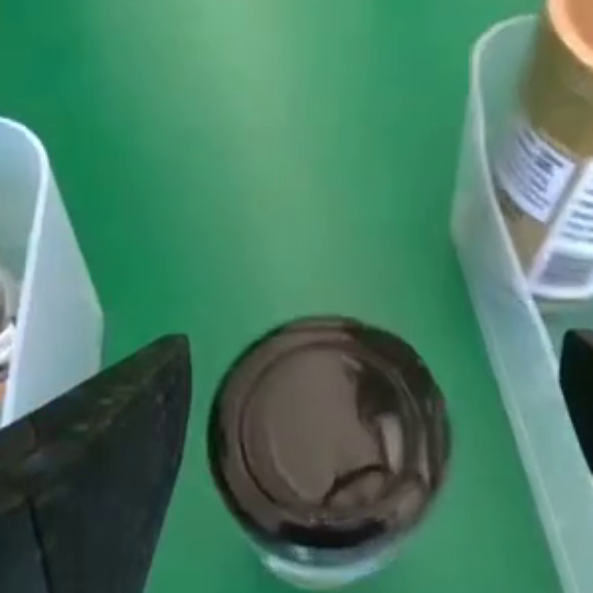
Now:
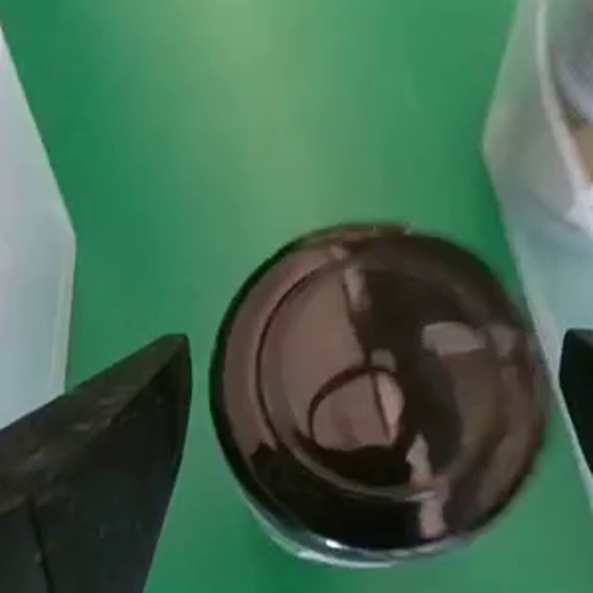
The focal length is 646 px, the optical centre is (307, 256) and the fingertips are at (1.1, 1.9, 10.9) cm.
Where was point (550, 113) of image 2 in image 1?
[493, 206]
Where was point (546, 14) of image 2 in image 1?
[484, 131]
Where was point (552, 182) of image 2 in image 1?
[499, 260]
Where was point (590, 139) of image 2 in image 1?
[526, 226]
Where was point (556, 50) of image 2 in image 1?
[493, 157]
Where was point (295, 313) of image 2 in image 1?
[274, 380]
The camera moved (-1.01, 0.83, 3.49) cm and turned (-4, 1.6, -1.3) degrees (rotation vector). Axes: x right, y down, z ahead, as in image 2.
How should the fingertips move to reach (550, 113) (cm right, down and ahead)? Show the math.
Same point in image 1: (493, 206)
Lens distortion: small
With the camera's turn undone = (493, 206) rotated by (4, -1.6, 1.3) degrees = (477, 165)
Disparity in x = 477 - 550 = -73 px
Pixels from centre = 477 - 307 = 170 px
Depth = (focal length * move right - pixels from centre * move ahead) / disparity = (646 * (-1.01) - 170 * 3.49) / (-73) = (-652.46 - 593.3) / (-73) = -1245.76 / (-73) = 17.1 cm
Right of the camera = (x - centre x) * depth / focal length = (550 - 307) * 17.1 / 646 = 6.4 cm
Down from the camera = (y - centre y) * depth / focal length = (113 - 256) * 17.1 / 646 = -3.8 cm
From the fingertips = (right, down, depth) - fingertips = (6.4, -3.8, 17.1) - (1.1, 1.9, 10.9) = (5.3, -5.7, 6.2) cm
Would closing now pinch that exact spot? no
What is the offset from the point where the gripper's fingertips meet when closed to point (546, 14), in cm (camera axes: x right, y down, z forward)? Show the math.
Same point in image 1: (484, 131)
Lens distortion: small
With the camera's turn undone = (484, 131) rotated by (4, -1.6, 1.3) degrees = (471, 89)
Disparity in x = 471 - 546 = -75 px
Pixels from centre = 471 - 307 = 164 px
Depth = (focal length * move right - pixels from centre * move ahead) / disparity = (646 * (-1.01) - 164 * 3.49) / (-75) = (-652.46 - 572.36) / (-75) = -1224.82 / (-75) = 16.3 cm
Right of the camera = (x - centre x) * depth / focal length = (546 - 307) * 16.3 / 646 = 6.0 cm
Down from the camera = (y - centre y) * depth / focal length = (14 - 256) * 16.3 / 646 = -6.1 cm
From the fingertips = (right, down, depth) - fingertips = (6.0, -6.1, 16.3) - (1.1, 1.9, 10.9) = (4.9, -8.0, 5.4) cm
Would closing now pinch that exact spot? no
